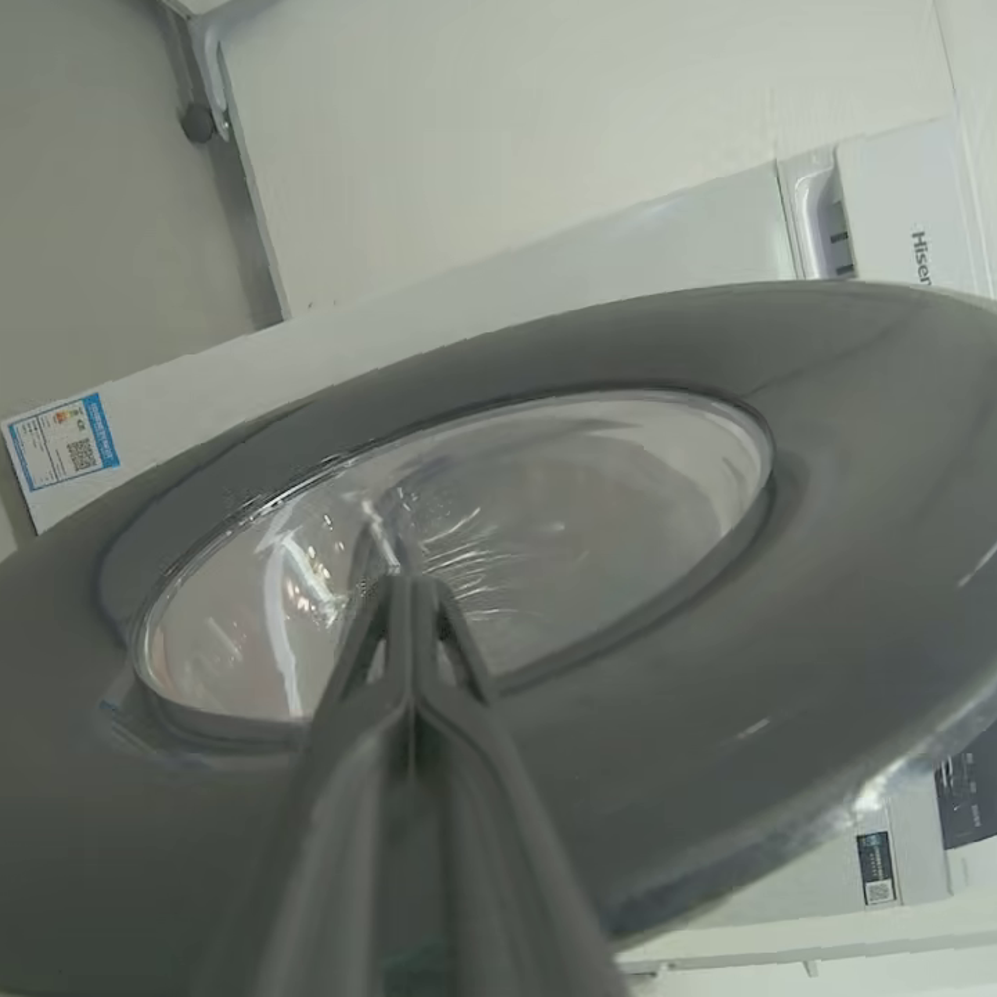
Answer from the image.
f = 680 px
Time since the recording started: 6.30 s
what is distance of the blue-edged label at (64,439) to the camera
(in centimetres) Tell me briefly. Around 61.4 cm.
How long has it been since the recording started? 6.30 seconds
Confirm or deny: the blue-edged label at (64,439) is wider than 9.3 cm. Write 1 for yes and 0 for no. 0
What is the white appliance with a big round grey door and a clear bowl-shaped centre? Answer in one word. Washer
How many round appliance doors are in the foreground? There is one round door in the foreground.
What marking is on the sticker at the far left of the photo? It has small printed text and a square code, with a blue border.
